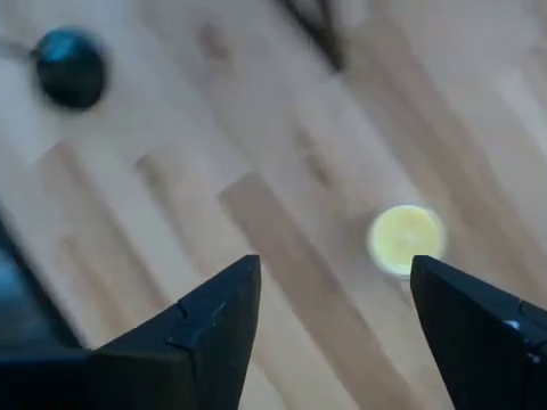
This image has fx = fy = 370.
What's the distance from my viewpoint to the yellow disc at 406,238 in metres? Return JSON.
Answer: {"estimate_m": 0.236}
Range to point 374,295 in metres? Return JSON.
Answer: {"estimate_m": 0.277}
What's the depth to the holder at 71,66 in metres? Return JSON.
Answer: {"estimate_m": 0.308}
